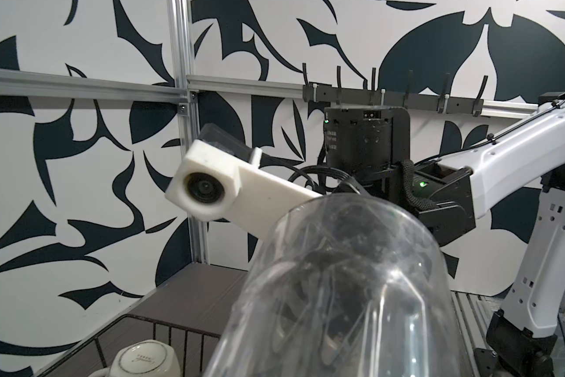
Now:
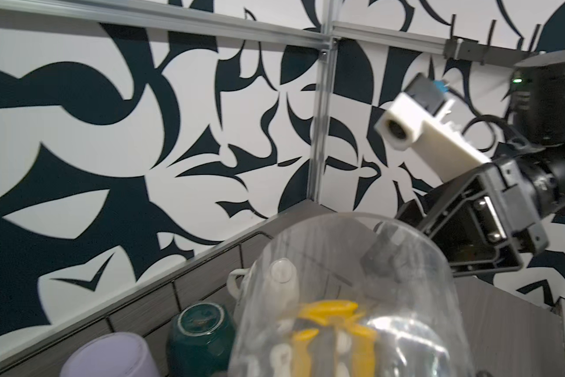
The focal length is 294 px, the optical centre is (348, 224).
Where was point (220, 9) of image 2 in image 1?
[28, 67]
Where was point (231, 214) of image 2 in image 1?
[86, 304]
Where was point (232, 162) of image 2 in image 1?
[78, 241]
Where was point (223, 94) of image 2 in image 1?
[49, 162]
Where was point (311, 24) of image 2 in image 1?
[161, 79]
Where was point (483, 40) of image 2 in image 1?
[334, 84]
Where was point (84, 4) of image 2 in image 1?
out of view
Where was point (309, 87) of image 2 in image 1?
[172, 143]
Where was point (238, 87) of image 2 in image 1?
[73, 152]
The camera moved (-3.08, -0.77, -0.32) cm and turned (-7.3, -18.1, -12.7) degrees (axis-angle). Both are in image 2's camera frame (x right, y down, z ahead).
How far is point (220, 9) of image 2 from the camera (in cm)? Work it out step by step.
Match in image 1: (28, 67)
Lens distortion: small, but non-square pixels can throw off triangulation
Depth ~ 52.5 cm
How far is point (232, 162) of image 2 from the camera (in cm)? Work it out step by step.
Match in image 1: (78, 241)
Lens distortion: small
With the camera's turn undone = (78, 241) rotated by (7.3, 18.1, 12.7) degrees = (218, 164)
Disparity in x = 218 - 232 = -14 px
Pixels from centre = 218 - 348 = -130 px
Depth = (focal length * move right - pixels from centre * move ahead) / disparity = (294 * (-3.08) - (-130) * (-0.32)) / (-14) = (-905.52 - 41.6) / (-14) = -947.12 / (-14) = 67.7 cm
